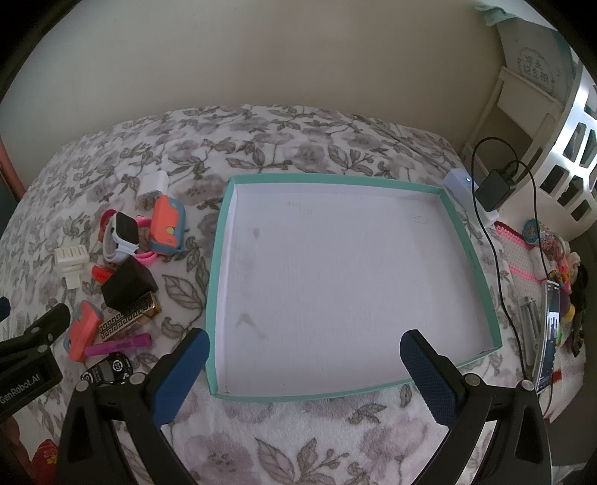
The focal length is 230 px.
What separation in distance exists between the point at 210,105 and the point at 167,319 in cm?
51.2

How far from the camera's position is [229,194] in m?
0.24

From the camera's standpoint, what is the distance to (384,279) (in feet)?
0.75

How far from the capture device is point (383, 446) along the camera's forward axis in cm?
14.8

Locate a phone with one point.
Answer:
(549, 335)

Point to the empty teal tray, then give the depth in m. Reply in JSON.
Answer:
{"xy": [474, 257], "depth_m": 0.225}

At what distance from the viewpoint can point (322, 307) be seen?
20.9cm

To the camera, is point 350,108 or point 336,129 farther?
point 350,108

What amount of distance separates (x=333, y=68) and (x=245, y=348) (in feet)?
1.78

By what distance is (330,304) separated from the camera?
0.693 ft

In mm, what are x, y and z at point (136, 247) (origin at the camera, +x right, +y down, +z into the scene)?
(-165, -16, 184)

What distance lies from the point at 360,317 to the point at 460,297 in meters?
0.14

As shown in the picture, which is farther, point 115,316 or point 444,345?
point 444,345

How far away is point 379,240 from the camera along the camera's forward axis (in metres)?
0.25

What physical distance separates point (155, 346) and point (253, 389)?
0.10 metres

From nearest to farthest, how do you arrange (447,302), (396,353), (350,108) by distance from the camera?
(396,353)
(447,302)
(350,108)

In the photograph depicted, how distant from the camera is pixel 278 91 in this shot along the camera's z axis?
416 millimetres

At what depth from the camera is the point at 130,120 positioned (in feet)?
1.33

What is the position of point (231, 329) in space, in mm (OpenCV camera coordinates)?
(-64, 60, 193)
